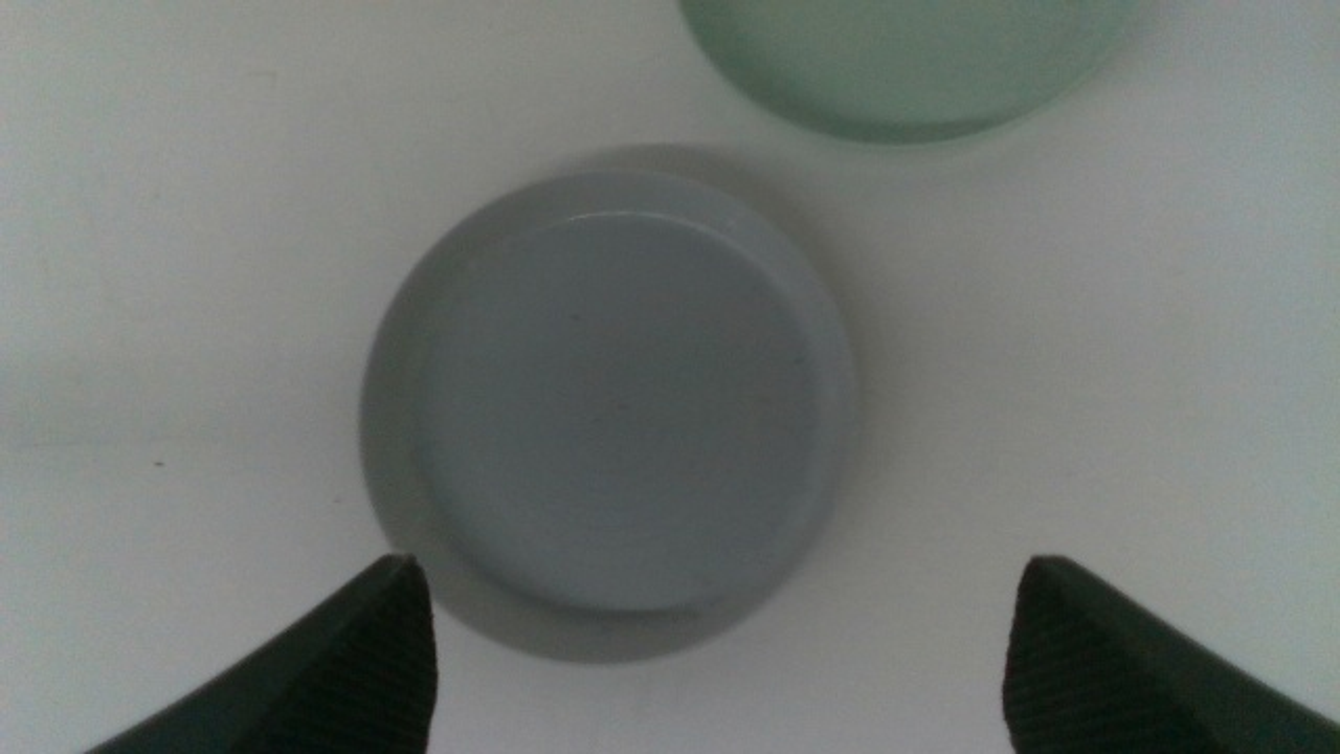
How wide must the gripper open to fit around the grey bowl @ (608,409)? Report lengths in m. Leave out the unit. 0.188
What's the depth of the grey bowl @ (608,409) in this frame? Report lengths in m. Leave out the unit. 0.359
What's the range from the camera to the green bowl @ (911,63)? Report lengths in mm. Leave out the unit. 375
